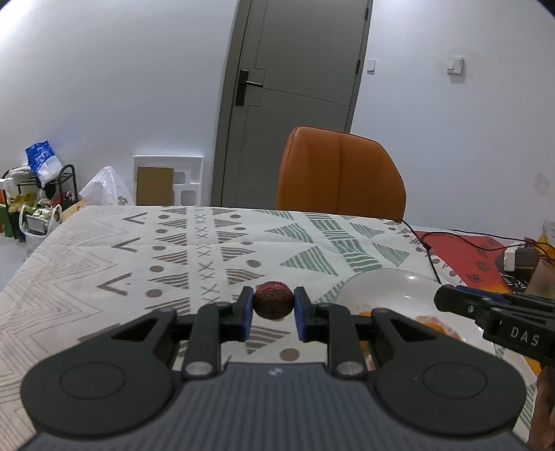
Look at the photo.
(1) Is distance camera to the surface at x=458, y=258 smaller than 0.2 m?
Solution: no
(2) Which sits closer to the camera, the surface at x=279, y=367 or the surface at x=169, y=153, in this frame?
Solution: the surface at x=279, y=367
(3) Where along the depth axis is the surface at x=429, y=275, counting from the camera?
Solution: 0.38 m
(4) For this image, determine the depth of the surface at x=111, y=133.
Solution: 1.34 m
